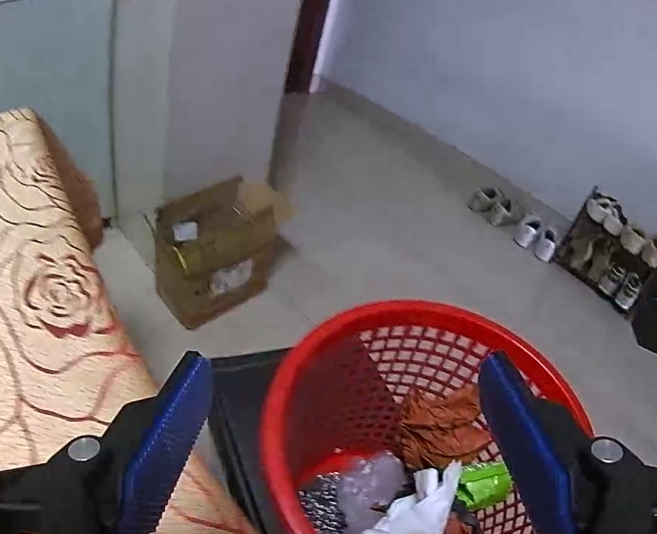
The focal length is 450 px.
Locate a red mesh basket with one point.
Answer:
(314, 388)

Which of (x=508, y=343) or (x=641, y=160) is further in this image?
(x=641, y=160)

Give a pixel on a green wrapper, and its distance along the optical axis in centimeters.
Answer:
(484, 482), 26.9 centimeters

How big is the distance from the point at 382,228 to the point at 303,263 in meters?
0.354

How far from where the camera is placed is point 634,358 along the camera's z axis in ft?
4.248

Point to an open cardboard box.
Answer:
[215, 249]

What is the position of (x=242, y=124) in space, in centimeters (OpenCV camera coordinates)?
(-20.0, -32.9, 100.6)

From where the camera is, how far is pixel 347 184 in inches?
66.68

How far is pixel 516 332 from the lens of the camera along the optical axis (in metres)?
1.293

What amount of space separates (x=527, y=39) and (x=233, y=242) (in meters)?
1.421

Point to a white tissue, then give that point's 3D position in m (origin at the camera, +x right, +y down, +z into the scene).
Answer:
[401,529], at (0.039, 0.146, 0.219)

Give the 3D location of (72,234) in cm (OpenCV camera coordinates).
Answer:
(-17.2, -2.0, 27.1)

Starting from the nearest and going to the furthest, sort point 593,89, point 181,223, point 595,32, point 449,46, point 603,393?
point 181,223 → point 603,393 → point 595,32 → point 593,89 → point 449,46

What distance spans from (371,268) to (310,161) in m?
0.621

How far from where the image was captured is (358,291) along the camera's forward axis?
1.284 m

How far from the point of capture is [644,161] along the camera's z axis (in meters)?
1.396

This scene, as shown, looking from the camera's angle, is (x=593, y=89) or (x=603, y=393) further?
(x=593, y=89)

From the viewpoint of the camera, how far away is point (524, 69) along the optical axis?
1.597 meters

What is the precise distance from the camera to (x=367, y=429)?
36.3 centimetres

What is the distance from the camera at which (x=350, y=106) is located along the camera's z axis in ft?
7.412

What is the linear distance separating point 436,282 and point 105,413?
50.04 inches
